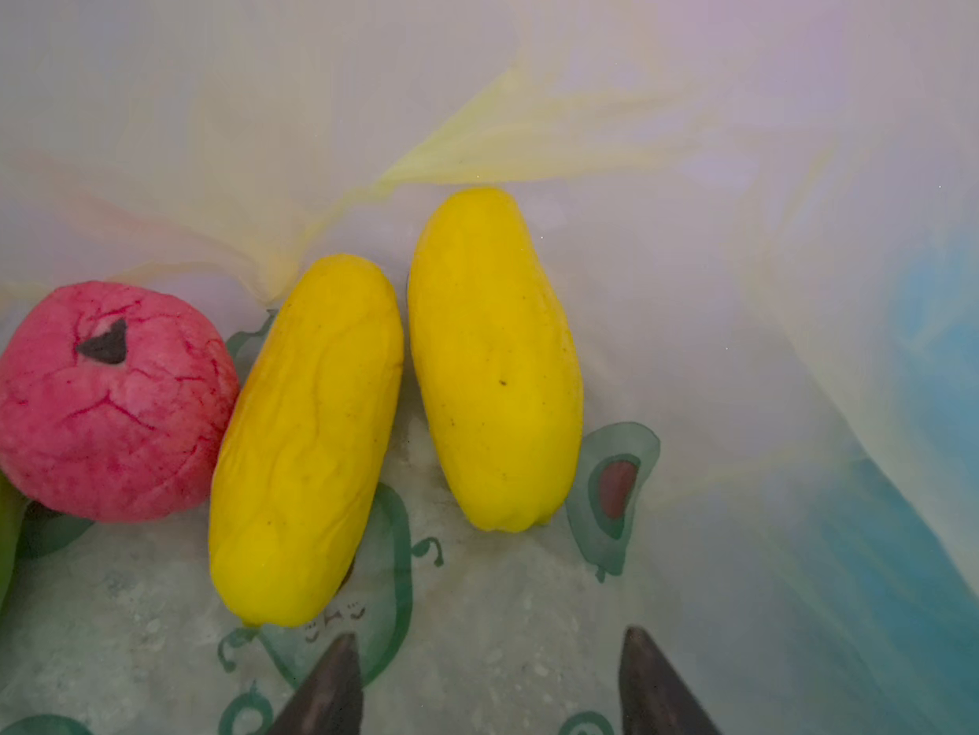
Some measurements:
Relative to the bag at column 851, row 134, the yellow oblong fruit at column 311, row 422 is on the left in the image.
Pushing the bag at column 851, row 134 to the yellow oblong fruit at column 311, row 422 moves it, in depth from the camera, closer
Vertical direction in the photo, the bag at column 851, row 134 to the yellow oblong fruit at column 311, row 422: down.
